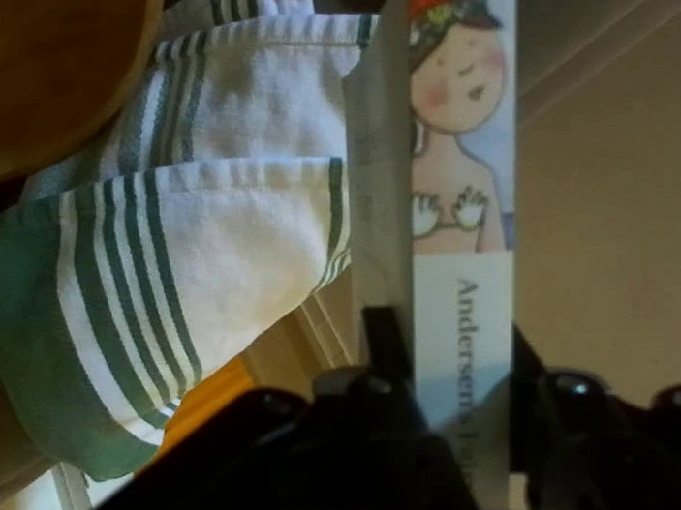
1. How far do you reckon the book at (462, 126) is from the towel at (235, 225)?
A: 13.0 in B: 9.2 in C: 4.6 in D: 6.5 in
B: 9.2 in
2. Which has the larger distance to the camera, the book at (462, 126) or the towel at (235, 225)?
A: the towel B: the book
A: the towel
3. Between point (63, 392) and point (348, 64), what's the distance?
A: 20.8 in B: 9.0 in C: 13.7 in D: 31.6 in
B: 9.0 in
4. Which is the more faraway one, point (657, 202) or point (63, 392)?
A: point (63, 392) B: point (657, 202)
B: point (657, 202)
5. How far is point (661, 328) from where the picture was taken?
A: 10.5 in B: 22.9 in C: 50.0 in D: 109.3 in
C: 50.0 in
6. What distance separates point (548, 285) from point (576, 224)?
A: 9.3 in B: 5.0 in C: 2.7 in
B: 5.0 in
